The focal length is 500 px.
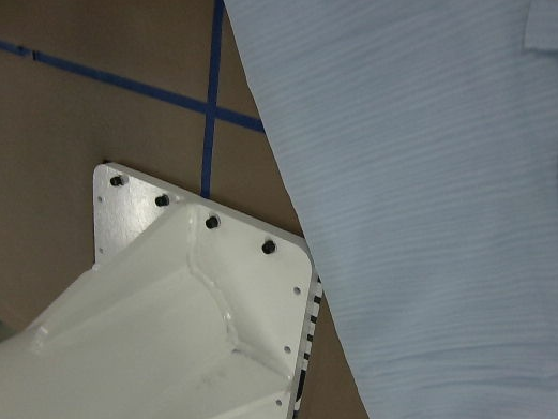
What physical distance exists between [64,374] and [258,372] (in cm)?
16.7

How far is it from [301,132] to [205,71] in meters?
0.108

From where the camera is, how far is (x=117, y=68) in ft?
1.517

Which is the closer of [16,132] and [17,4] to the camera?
[17,4]

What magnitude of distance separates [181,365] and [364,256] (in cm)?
17.2

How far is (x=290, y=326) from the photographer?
1.394 ft

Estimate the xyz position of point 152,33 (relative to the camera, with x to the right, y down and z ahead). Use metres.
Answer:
(-0.109, -0.151, 0.427)

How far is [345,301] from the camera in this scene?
38.5 cm

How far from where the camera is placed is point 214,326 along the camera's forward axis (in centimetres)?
44.6

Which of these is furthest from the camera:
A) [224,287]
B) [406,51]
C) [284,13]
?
[224,287]

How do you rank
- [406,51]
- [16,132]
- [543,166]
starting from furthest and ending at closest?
[16,132], [406,51], [543,166]

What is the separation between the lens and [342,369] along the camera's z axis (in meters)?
0.418

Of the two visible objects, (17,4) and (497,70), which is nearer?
(497,70)

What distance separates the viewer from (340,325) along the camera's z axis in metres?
0.393

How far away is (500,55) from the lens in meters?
0.288

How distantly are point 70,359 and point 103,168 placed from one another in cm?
20.9

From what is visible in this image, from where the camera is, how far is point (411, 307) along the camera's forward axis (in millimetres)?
358

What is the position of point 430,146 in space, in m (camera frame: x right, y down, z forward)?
(0.099, -0.042, 0.324)

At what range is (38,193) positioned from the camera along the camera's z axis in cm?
59.2

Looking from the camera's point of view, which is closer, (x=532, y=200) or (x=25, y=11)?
(x=532, y=200)

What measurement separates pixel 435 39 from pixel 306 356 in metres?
0.277

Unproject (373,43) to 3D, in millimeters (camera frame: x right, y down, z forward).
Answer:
(62, -110, 324)

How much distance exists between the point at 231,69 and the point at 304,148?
0.307 ft
